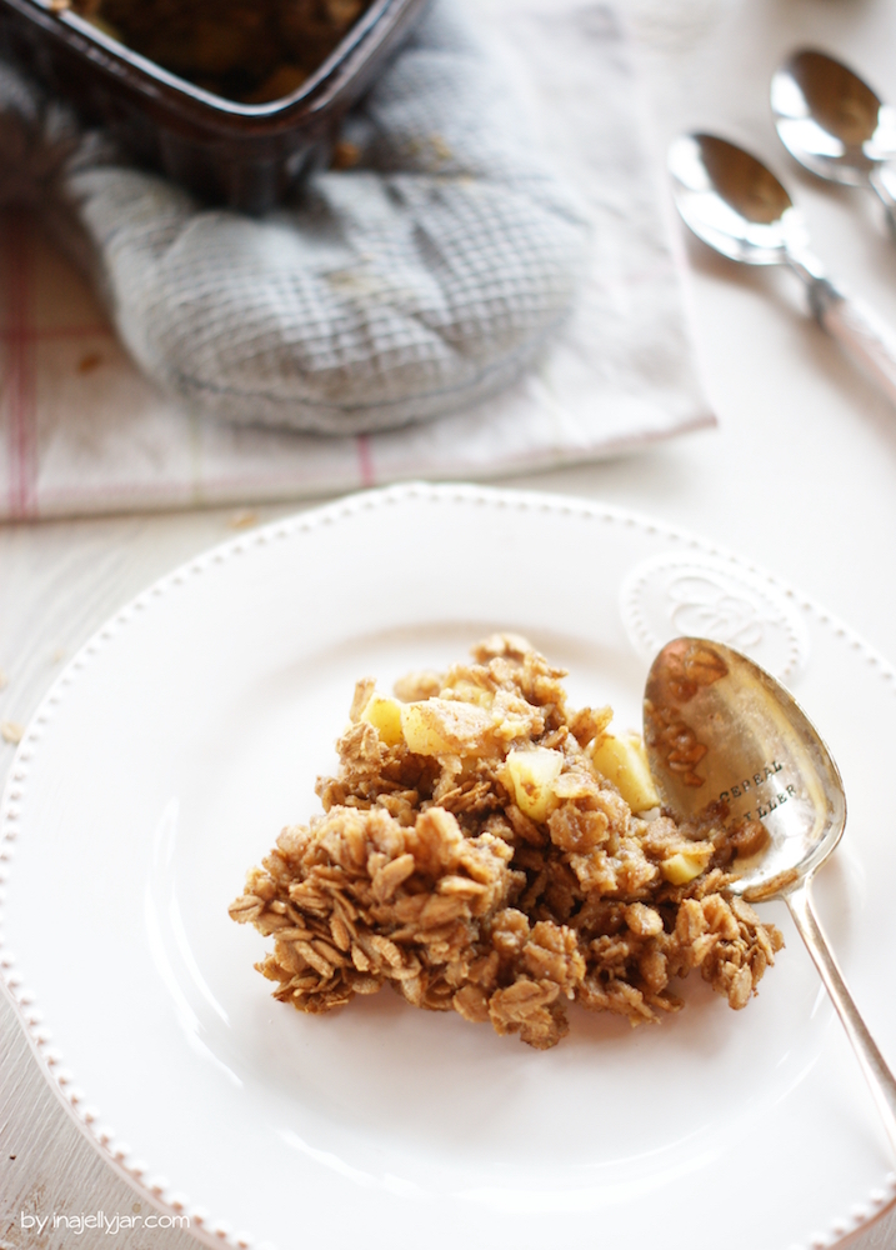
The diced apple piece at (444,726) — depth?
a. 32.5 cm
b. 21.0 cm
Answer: a
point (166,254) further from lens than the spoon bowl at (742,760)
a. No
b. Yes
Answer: b
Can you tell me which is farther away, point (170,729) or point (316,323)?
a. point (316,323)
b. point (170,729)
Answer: a
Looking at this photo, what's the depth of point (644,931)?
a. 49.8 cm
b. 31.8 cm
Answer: b
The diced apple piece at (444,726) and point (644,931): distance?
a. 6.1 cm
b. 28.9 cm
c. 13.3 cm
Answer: a
